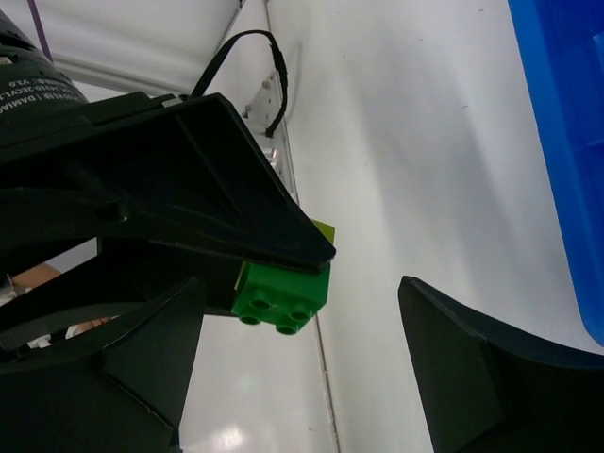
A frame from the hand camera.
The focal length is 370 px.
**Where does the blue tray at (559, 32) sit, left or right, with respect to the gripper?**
My answer: right.

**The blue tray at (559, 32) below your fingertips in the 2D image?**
No.

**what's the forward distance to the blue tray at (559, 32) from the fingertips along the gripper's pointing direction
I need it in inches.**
That'd be 4 inches.

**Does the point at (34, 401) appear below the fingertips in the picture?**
Yes.

